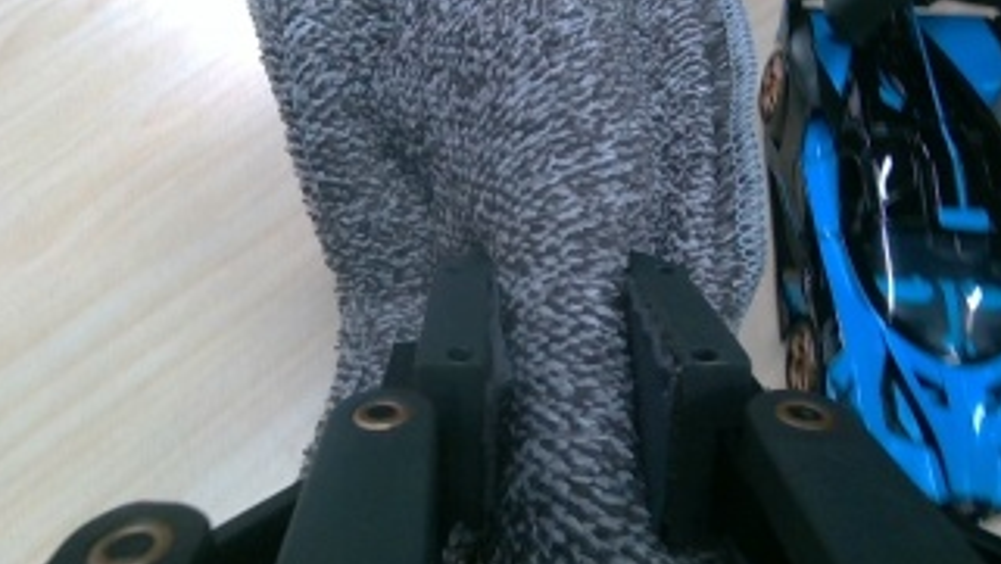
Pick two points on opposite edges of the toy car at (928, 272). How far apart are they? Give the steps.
True size ≈ 12.7 cm
Edges: (869, 36), (988, 510)
Size in pixels = √((988 − 869)² + (510 − 36)²) = 489 px
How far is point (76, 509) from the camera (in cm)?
16.5
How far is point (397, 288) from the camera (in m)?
0.105
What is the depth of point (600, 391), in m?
0.084
